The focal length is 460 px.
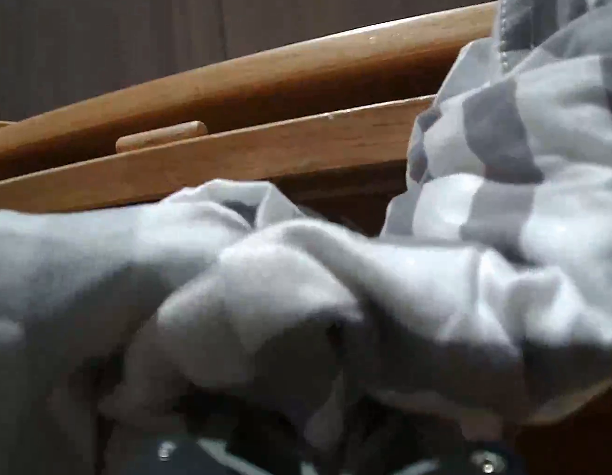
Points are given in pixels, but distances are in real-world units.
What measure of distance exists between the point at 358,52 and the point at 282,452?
13.7cm

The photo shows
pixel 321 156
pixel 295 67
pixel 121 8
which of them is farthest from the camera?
pixel 121 8

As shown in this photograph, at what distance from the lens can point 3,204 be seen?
7.98 inches

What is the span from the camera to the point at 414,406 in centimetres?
8.3

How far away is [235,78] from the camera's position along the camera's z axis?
18.4 centimetres

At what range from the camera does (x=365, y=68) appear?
0.162 metres

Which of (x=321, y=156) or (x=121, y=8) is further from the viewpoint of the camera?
(x=121, y=8)

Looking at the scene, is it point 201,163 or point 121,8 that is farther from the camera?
point 121,8

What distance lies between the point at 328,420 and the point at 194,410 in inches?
1.09

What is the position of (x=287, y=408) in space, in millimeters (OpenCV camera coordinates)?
(-4, 32, 85)

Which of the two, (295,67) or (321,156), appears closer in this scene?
(321,156)

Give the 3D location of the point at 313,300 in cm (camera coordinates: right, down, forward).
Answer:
(0.1, 1.1, 7.7)

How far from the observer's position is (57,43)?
4.295ft

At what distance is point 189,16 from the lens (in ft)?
3.640

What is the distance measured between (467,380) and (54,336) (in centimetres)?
7.5

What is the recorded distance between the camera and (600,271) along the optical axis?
0.075 meters

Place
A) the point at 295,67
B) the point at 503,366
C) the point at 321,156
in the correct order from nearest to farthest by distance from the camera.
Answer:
the point at 503,366
the point at 321,156
the point at 295,67

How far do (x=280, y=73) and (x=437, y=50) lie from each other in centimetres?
6.1

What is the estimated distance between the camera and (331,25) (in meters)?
0.992

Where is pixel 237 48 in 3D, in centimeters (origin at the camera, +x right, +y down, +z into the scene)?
(-17.0, -45.9, 108.3)

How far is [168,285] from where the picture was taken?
3.38 inches

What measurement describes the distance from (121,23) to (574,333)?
1.391m

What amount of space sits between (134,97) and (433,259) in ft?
0.560
